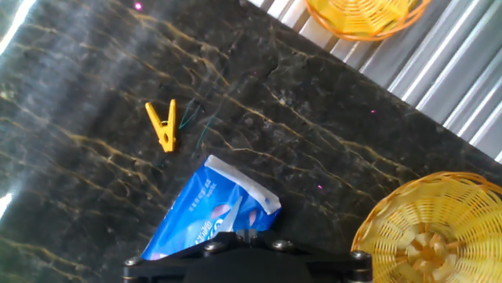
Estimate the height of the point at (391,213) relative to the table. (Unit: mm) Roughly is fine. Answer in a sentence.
Its height is 19 mm.
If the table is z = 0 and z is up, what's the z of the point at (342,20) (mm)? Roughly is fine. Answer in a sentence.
It's 21 mm up.
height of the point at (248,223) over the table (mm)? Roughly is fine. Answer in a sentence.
It's 36 mm up.
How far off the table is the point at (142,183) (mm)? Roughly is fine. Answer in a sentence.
Its height is 0 mm.
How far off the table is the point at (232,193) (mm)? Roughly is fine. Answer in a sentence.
Its height is 44 mm.
